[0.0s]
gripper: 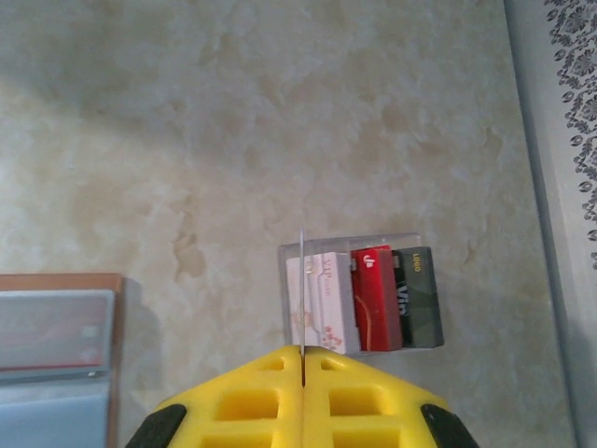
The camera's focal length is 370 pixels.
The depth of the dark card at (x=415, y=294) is 31.8 cm.
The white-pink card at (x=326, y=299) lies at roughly 31.7 cm from the camera.
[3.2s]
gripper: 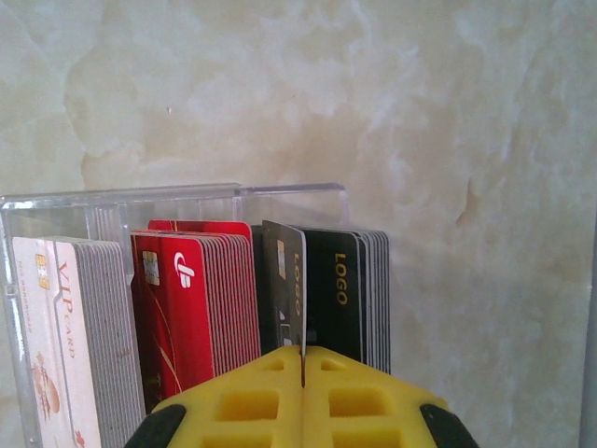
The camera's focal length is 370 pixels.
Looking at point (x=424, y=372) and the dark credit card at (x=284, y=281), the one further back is point (x=424, y=372).
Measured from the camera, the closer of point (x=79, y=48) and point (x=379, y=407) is point (x=379, y=407).
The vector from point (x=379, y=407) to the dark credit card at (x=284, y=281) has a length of 4.4 cm.
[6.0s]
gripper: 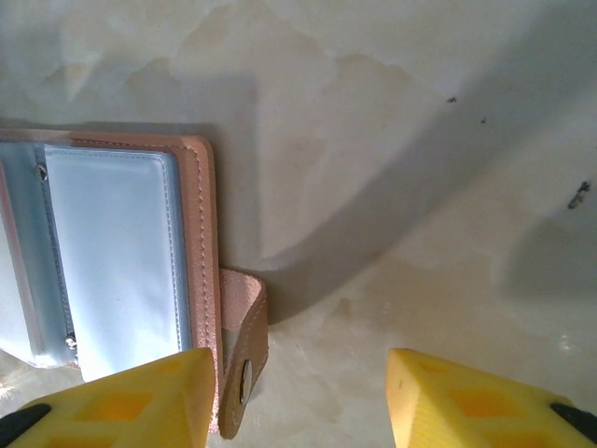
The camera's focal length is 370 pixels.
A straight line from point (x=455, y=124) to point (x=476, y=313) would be 4.7 cm long.
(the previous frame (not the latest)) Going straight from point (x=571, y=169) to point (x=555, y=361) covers 13.3 cm.
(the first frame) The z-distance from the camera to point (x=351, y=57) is 42.7 cm.
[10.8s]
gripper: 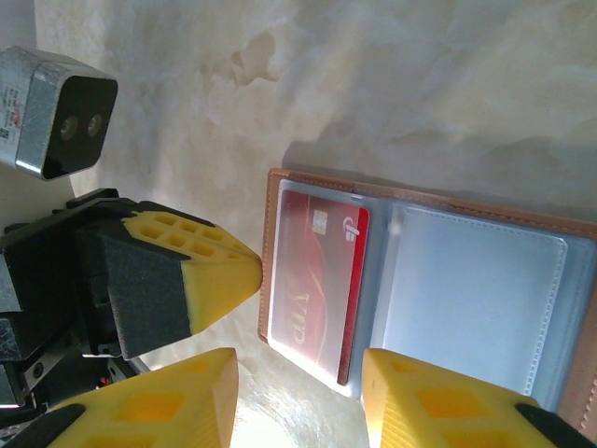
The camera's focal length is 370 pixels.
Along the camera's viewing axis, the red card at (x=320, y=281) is 17.9 cm out.
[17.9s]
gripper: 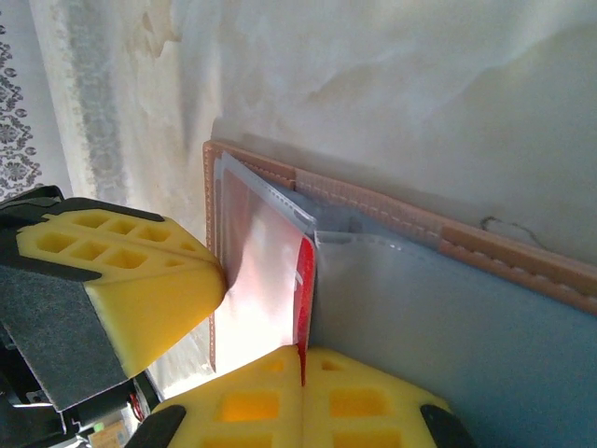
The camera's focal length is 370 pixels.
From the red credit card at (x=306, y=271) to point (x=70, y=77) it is 40.1 cm.
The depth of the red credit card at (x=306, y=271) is 9.0 cm.
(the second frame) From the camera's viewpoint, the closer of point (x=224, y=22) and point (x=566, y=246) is point (x=224, y=22).
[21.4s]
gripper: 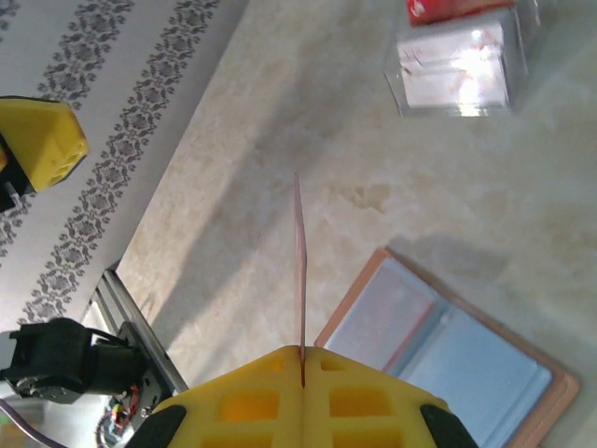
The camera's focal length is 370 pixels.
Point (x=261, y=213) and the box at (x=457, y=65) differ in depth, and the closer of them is the box at (x=457, y=65).
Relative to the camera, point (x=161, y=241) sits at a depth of 62.2 cm.
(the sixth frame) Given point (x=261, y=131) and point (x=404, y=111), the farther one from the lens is point (x=261, y=131).
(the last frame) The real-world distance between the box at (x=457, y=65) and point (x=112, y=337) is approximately 52.4 cm.
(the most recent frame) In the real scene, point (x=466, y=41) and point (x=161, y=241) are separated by 52.7 cm, point to point.
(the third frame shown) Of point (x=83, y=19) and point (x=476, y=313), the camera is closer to point (x=476, y=313).
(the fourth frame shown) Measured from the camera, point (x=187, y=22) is 25.4 cm away.
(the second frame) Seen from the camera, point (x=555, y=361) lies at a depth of 25.4 cm.
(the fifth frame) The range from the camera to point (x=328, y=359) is 8.2 cm.
